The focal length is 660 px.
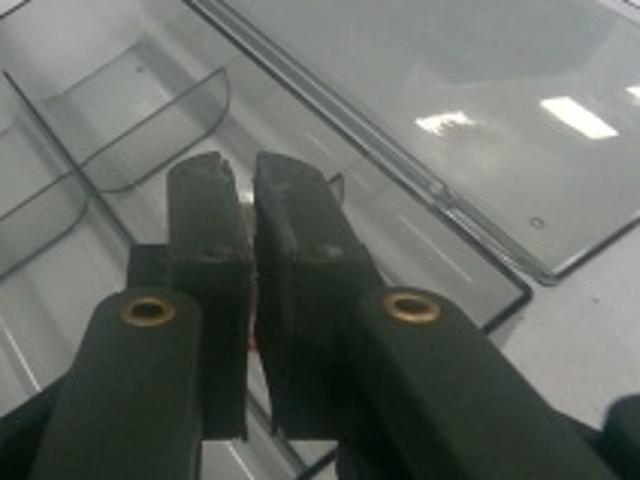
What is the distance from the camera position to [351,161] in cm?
22.1

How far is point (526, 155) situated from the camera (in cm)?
22.1

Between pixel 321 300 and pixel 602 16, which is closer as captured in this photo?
pixel 321 300

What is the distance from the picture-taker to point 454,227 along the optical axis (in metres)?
0.162

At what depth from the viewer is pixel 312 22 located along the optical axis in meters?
0.256

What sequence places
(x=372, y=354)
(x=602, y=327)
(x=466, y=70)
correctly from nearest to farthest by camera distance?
(x=372, y=354) → (x=602, y=327) → (x=466, y=70)

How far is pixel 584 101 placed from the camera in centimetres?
23.1

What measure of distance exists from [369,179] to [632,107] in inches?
3.38

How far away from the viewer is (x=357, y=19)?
0.836 ft

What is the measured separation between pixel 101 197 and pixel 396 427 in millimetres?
175

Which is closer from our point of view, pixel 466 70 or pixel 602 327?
pixel 602 327

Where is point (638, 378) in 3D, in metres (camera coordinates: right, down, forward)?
(0.079, 0.035, 0.187)

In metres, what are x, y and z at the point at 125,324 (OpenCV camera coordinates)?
(-0.021, 0.009, 0.068)

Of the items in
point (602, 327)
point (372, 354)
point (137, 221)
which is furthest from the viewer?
point (137, 221)

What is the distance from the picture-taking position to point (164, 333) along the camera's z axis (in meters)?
0.067

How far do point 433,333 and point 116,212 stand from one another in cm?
16.8

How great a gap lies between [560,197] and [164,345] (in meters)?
0.173

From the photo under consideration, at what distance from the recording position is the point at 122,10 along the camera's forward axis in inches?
9.47

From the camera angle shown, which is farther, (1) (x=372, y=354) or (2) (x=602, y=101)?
(2) (x=602, y=101)

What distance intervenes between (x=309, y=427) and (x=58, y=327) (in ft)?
0.460

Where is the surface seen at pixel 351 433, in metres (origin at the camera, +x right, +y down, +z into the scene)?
(0.003, 0.021, 0.075)

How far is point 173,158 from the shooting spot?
0.749ft

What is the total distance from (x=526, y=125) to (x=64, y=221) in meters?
0.156
